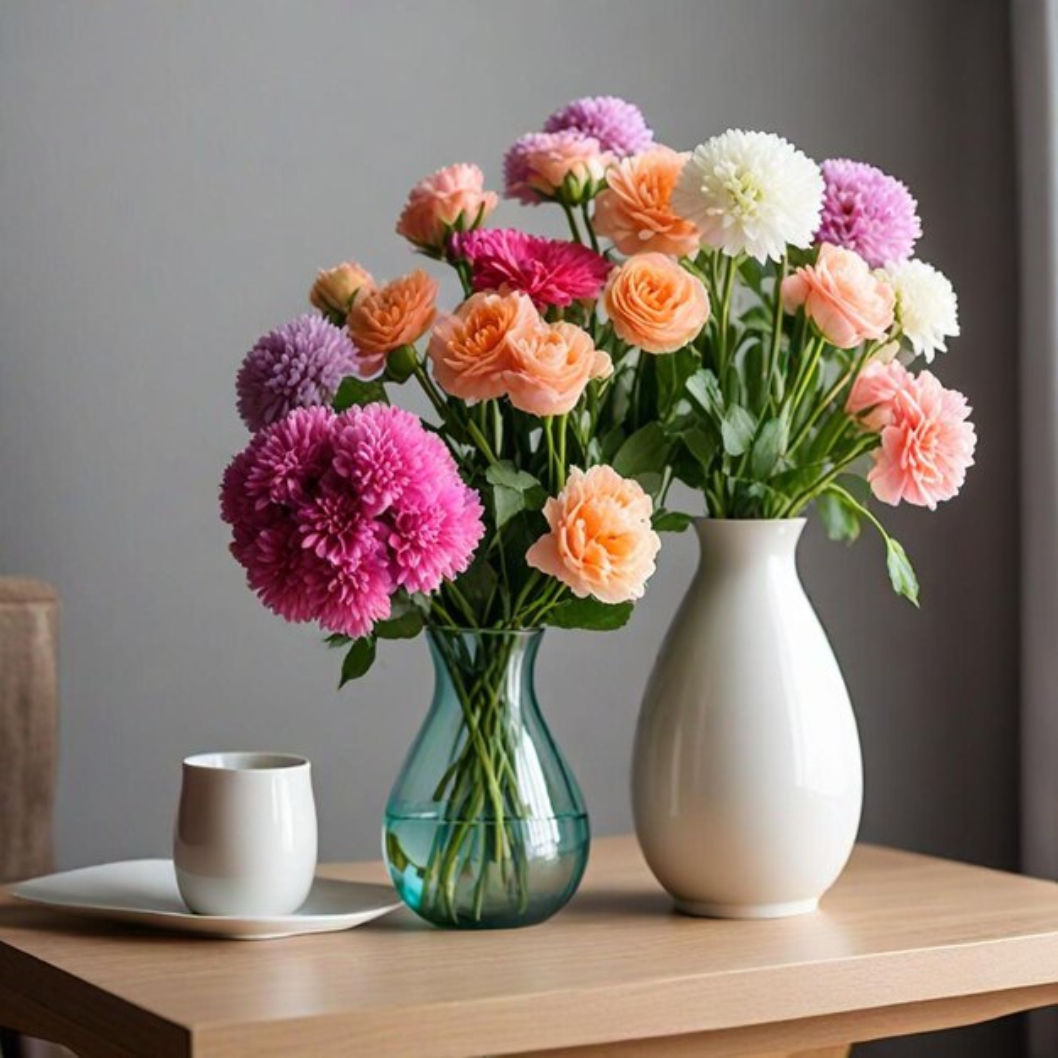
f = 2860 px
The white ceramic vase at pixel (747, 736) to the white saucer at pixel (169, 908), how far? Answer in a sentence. From the white ceramic vase at pixel (747, 736) to the white saucer at pixel (169, 908) it is 1.1 ft.
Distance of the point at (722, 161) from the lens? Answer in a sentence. Looking through the camera, the point at (722, 161) is about 4.9 ft away.
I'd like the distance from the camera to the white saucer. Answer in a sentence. The white saucer lies at roughly 5.1 ft from the camera.
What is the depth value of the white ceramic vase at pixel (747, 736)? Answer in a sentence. The white ceramic vase at pixel (747, 736) sits 5.1 ft from the camera.
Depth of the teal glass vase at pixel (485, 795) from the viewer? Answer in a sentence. Looking through the camera, the teal glass vase at pixel (485, 795) is about 5.0 ft away.
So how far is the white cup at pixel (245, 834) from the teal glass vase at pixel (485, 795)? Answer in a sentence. Between the white cup at pixel (245, 834) and the teal glass vase at pixel (485, 795), the distance is 0.4 ft.
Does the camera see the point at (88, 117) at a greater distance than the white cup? Yep.
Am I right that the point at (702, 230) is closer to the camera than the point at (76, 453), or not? Yep.
